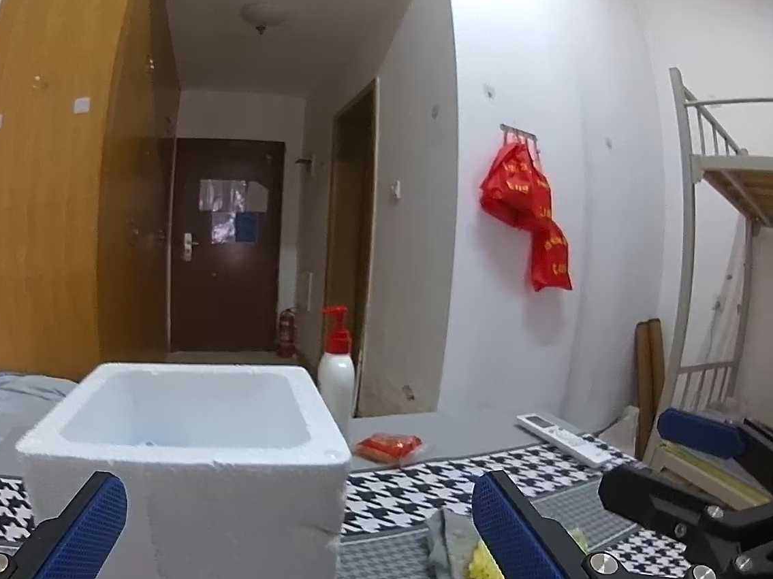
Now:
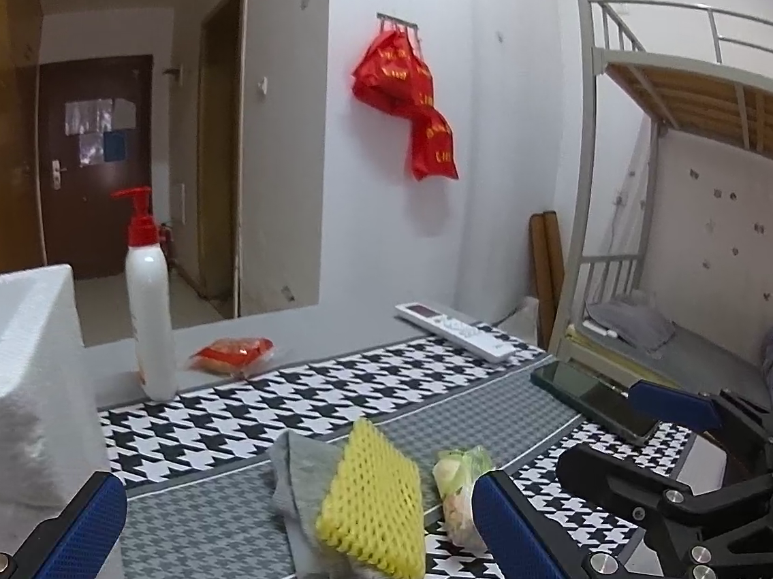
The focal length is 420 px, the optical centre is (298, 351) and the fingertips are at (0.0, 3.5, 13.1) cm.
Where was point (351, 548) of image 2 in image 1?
out of view
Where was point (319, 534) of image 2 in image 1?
[471, 574]
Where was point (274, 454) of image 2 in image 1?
[431, 524]
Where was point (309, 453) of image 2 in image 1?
[459, 524]
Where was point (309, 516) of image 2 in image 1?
[457, 566]
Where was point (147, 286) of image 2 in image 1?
[341, 387]
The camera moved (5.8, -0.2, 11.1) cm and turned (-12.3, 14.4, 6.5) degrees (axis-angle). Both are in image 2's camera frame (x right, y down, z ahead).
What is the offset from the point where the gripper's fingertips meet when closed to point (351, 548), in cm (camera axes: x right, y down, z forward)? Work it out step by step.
Same point in image 1: out of view, so can't triangulate
Depth ≈ 19.8 cm
Right of the camera ≈ 2.7 cm
Down from the camera ≈ 10.1 cm
From the fingertips = (right, down, depth) - fingertips = (2.7, 10.1, 19.8) - (0.0, 3.5, 13.1) = (2.7, 6.6, 6.7) cm
Is that point where the fingertips would close? no
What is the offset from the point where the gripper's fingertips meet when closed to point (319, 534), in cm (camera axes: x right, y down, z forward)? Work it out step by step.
Same point in image 1: (471, 574)
Lens distortion: too large to triangulate
Depth ≈ 19.9 cm
Right of the camera ≈ 1.1 cm
Down from the camera ≈ 9.3 cm
From the fingertips = (right, down, depth) - fingertips = (1.1, 9.3, 19.9) - (0.0, 3.5, 13.1) = (1.1, 5.8, 6.8) cm
Is that point where the fingertips would close? no
